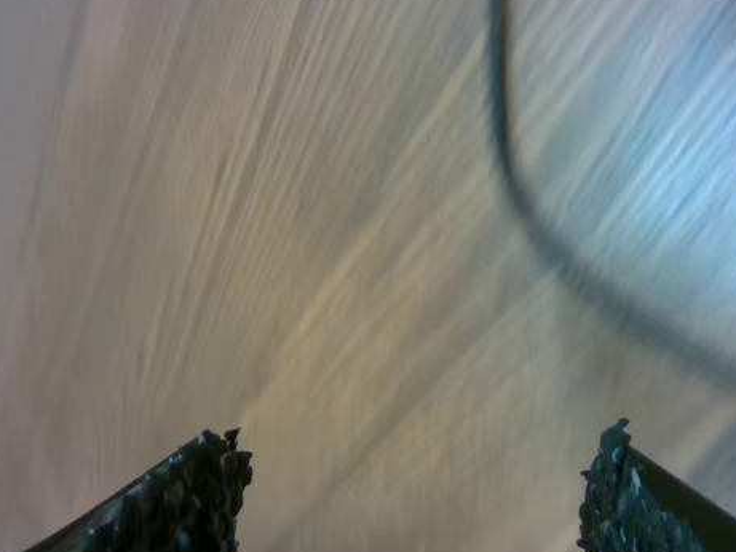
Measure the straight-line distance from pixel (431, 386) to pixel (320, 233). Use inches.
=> approximately 4 in
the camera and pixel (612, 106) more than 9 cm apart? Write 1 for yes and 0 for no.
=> 1
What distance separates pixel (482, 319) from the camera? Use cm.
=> approximately 22 cm
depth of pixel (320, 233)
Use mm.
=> approximately 286 mm
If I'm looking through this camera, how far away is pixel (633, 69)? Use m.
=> approximately 0.17 m
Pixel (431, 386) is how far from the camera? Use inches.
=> approximately 9 in
